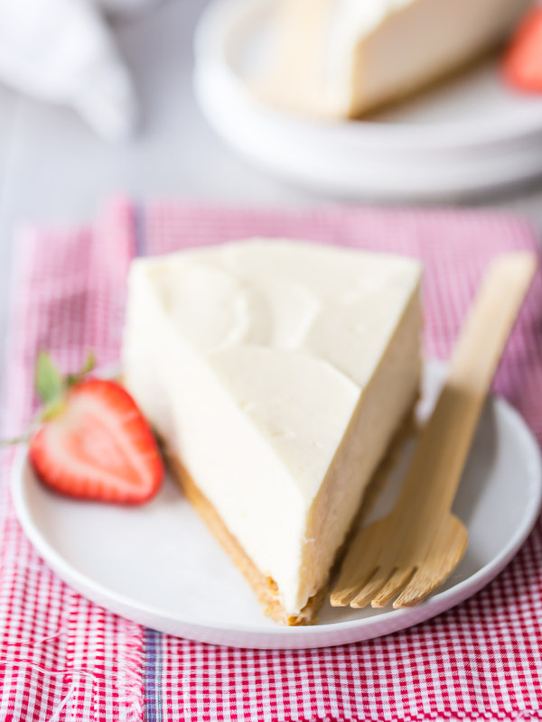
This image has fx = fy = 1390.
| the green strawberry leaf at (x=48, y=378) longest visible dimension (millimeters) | 14 |
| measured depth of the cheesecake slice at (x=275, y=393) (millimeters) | 344 |
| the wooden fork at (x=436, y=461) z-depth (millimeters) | 372 |
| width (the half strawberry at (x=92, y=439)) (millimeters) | 32 |
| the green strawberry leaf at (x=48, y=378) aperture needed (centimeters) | 0.7 |
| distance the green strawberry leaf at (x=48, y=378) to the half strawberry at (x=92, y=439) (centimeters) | 2.2 |
